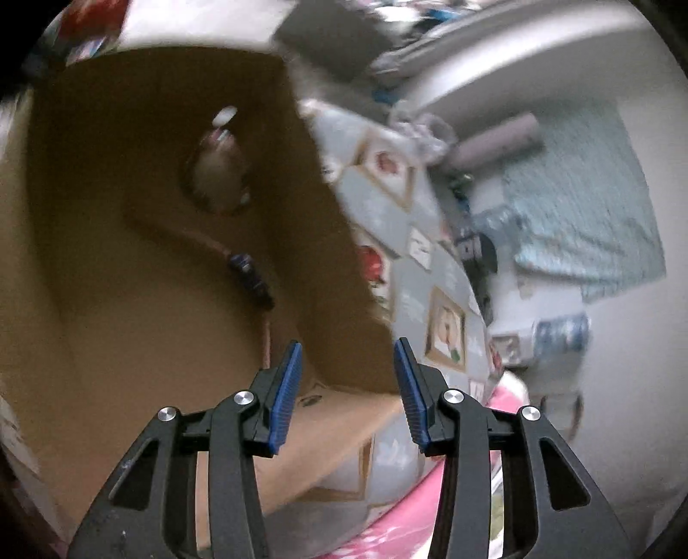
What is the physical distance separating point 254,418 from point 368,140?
1.454 feet

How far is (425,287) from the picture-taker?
16.62 inches

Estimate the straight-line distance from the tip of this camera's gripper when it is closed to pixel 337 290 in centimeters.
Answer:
8.7

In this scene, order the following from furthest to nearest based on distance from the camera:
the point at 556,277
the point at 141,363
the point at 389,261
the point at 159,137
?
the point at 556,277 > the point at 389,261 > the point at 159,137 > the point at 141,363

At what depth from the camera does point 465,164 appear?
5.227 feet

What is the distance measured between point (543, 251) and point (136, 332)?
195.9cm

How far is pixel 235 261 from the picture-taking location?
0.217m

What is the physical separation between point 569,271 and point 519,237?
43.4 cm

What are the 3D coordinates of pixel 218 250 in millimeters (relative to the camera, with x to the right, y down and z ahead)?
(-122, -29, 219)

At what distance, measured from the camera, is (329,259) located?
20.8cm

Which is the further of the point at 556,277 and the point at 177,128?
the point at 556,277

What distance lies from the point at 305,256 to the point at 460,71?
1668mm

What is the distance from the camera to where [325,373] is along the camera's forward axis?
9.58 inches

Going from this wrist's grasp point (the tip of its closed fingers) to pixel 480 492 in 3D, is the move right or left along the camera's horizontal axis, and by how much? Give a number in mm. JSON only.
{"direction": "right", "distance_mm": 28}

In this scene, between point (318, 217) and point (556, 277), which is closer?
point (318, 217)

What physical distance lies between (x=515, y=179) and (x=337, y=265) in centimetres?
187.8

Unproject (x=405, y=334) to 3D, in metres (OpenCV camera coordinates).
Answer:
(0.075, 0.073, 0.365)

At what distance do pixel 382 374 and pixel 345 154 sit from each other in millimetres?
310

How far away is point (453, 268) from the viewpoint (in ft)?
1.655

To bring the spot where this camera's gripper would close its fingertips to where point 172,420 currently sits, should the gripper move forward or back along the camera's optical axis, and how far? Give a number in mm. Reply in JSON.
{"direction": "back", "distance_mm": 71}

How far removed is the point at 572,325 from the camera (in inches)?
46.22

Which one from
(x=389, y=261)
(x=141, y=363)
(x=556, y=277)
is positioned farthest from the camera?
(x=556, y=277)

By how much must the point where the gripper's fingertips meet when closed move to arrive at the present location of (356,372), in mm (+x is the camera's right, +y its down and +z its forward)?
(3, 40, 89)

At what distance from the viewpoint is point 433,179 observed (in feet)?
5.089

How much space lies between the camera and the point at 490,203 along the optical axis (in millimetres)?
1678

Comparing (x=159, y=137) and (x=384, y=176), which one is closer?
(x=159, y=137)

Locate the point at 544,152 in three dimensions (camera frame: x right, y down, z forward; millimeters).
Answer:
(1315, -893, 1282)
